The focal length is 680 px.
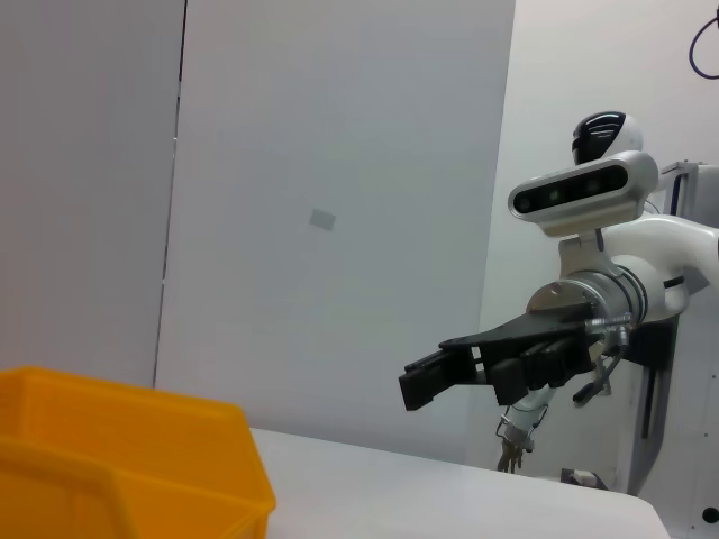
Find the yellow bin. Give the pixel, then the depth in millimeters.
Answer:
(125,450), 503 millimeters

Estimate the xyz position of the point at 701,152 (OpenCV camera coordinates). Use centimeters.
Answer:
(123.7, -42.8, 245.1)

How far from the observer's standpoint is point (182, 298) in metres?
0.90

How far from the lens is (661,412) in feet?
6.48

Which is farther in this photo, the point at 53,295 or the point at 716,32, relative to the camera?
the point at 716,32

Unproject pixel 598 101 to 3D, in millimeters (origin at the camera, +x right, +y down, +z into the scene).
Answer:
(885, -617, 2488)

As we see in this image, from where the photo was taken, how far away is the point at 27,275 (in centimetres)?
64.0

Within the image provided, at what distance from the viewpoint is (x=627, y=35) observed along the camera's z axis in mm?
2444

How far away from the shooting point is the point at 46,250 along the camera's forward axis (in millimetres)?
666

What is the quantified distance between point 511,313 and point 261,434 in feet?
6.21

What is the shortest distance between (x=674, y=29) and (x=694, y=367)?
1230mm

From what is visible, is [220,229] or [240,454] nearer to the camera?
[240,454]

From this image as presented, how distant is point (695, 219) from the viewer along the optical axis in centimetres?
193.0

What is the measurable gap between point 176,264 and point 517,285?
1894mm

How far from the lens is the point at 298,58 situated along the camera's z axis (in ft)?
2.78

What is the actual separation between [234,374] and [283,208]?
0.23 metres

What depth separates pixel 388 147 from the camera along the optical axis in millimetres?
834

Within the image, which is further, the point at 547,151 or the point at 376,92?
the point at 547,151
